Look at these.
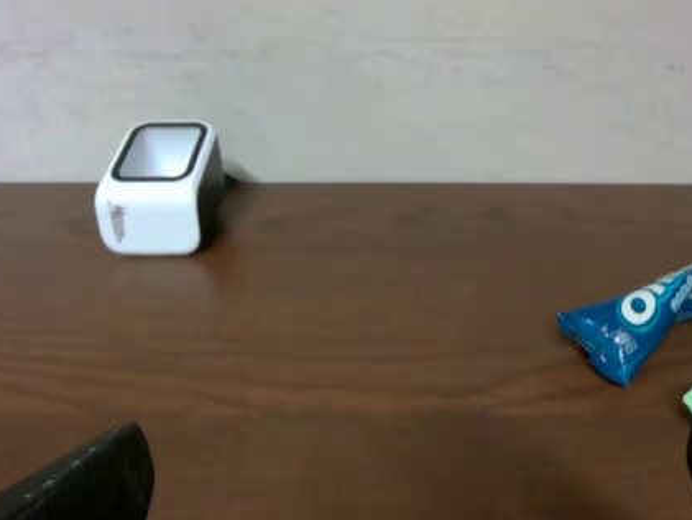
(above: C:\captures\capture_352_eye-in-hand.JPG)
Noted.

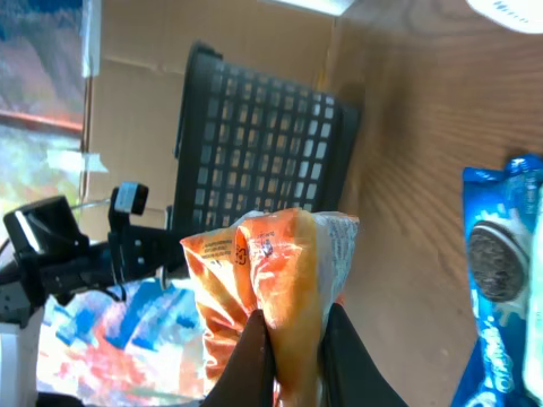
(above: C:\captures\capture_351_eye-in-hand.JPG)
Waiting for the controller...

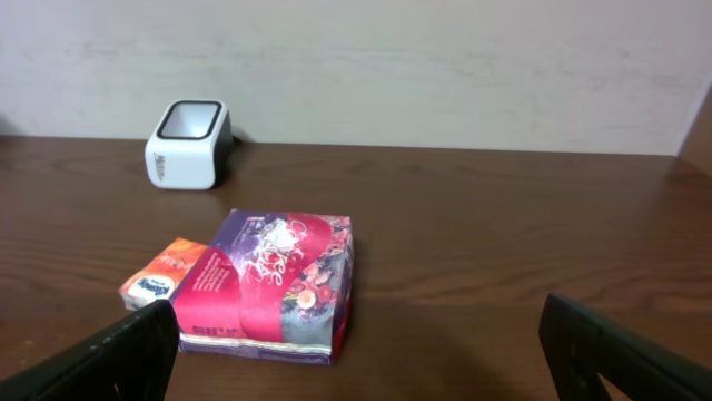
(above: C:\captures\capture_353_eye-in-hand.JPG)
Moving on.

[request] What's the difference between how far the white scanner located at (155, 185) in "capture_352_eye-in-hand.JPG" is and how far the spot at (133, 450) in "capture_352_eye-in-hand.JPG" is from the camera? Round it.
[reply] 38 cm.
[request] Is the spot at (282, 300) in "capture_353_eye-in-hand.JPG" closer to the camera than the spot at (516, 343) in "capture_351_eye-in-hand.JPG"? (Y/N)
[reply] N.
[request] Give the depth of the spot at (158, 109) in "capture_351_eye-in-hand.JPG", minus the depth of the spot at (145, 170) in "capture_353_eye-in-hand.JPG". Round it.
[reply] 45 cm.
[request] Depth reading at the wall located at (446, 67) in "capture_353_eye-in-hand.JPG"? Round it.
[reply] 53 cm.
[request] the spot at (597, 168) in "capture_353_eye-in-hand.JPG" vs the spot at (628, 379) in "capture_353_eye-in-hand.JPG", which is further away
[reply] The spot at (597, 168) in "capture_353_eye-in-hand.JPG".
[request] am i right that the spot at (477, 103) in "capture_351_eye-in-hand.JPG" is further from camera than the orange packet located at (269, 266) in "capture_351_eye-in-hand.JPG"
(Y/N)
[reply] Y.
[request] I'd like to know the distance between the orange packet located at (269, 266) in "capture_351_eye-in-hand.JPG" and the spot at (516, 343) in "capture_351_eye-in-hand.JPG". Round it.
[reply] 16 cm.
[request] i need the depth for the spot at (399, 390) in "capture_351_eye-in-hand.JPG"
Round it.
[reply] 33 cm.
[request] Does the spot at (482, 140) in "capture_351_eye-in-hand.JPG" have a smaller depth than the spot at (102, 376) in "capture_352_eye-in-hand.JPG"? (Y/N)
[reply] Y.
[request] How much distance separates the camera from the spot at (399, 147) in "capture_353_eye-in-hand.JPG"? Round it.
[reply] 59 cm.
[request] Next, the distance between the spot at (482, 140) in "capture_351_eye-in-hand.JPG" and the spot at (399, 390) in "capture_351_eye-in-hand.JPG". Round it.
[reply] 23 cm.
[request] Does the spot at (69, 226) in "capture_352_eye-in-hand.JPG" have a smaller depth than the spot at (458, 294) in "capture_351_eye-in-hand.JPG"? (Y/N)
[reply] N.
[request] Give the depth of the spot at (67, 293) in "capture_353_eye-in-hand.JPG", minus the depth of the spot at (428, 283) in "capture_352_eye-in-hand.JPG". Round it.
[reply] -12 cm.
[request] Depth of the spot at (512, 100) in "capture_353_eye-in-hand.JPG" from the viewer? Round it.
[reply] 55 cm.
